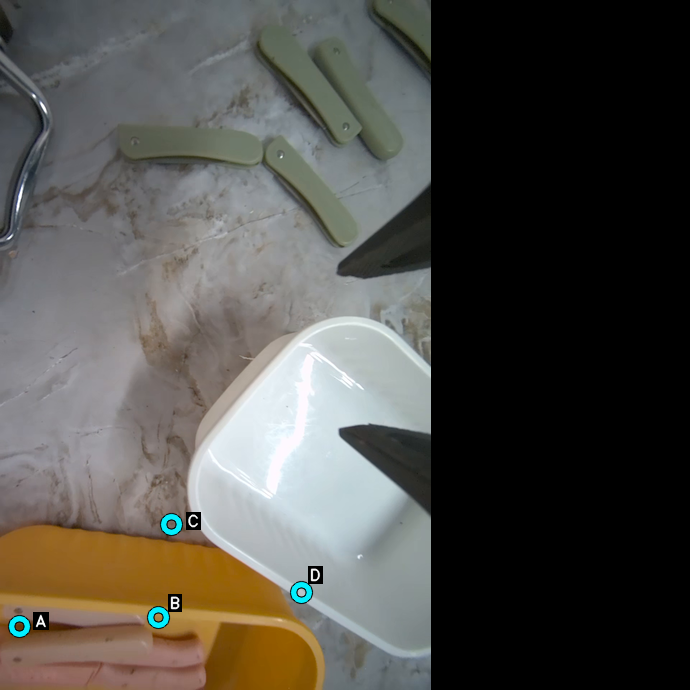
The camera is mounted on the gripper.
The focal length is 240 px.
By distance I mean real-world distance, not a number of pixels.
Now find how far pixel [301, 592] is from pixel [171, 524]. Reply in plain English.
Best guess: 10.1 cm.
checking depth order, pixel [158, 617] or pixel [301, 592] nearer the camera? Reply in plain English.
It's pixel [301, 592].
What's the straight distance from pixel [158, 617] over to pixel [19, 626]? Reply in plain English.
Estimated: 9.7 cm.
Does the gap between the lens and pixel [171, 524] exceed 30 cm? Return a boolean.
False
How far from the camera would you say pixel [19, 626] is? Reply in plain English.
Around 17.9 cm.
